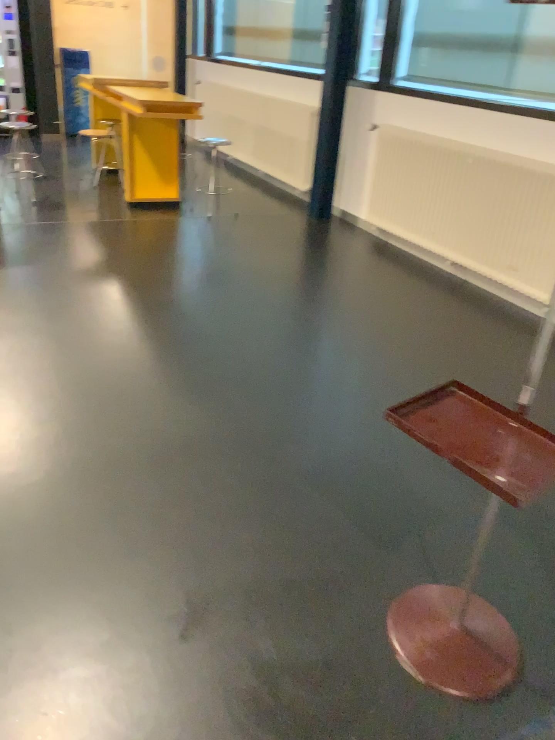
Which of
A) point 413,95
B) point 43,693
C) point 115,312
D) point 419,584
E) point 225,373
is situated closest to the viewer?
point 43,693

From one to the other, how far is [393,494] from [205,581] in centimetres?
75

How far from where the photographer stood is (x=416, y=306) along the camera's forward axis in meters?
3.74

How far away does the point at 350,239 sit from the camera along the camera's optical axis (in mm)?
4898

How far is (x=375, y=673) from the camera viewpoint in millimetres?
1505

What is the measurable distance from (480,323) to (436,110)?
1687mm

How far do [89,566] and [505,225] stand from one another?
315 centimetres

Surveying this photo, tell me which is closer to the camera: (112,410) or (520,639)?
(520,639)

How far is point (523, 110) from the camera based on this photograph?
3.70 metres

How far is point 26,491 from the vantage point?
1986mm

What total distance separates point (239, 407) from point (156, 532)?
781mm

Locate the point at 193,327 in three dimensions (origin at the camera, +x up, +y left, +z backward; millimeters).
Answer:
(185, 434, -3221)

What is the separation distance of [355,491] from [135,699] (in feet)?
3.24

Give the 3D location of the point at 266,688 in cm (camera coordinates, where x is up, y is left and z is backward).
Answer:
(-77, 2, -144)

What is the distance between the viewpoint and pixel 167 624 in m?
1.58

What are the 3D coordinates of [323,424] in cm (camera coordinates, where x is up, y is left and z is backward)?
(-25, -19, -247)

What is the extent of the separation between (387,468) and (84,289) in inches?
85.2

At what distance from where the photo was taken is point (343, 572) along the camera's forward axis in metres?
1.78

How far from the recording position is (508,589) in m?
1.78

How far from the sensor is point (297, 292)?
3.79 m

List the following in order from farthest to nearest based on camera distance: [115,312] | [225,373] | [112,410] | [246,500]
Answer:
[115,312], [225,373], [112,410], [246,500]

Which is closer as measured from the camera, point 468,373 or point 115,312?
point 468,373
